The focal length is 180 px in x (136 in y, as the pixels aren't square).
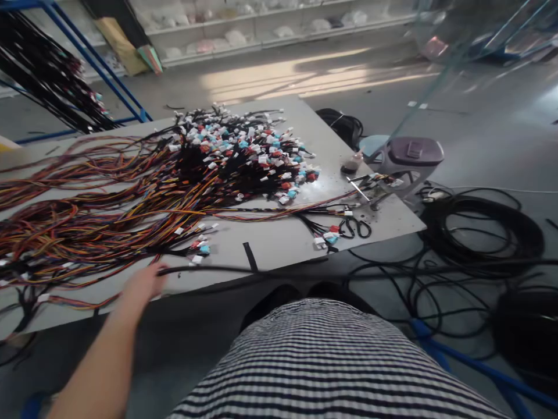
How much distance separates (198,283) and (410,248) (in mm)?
1459

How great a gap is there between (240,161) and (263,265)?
504 millimetres

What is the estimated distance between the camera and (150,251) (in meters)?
0.607

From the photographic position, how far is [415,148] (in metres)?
1.212

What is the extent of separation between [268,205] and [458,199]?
1.634 meters

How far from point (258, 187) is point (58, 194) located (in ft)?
2.762

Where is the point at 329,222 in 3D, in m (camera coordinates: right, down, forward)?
(0.176, 0.063, 0.670)

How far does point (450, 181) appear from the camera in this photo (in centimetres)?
169.3

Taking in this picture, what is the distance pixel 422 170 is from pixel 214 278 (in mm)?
1485

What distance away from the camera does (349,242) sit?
25.29 inches

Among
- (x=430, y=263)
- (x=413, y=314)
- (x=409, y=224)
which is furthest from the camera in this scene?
(x=430, y=263)

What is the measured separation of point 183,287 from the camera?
588 millimetres

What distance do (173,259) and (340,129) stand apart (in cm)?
184.5

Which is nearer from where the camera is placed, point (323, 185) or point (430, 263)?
point (323, 185)

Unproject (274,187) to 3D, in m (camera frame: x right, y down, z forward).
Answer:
(-0.022, -0.116, 0.728)

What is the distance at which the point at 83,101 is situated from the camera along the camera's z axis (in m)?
1.186

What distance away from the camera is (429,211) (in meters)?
1.531

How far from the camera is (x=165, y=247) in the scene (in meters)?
0.619

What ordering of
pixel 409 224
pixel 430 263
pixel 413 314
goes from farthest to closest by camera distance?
pixel 430 263 → pixel 413 314 → pixel 409 224

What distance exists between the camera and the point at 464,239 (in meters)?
1.436

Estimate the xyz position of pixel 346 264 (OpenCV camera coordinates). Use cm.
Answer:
(46.4, 51.0, 131.9)
